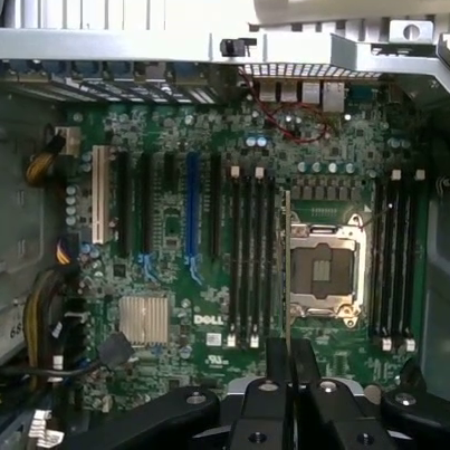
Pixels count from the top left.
the CPU socket width (real) (millimeters):
66
the CPU socket depth estimate (millimeters):
390
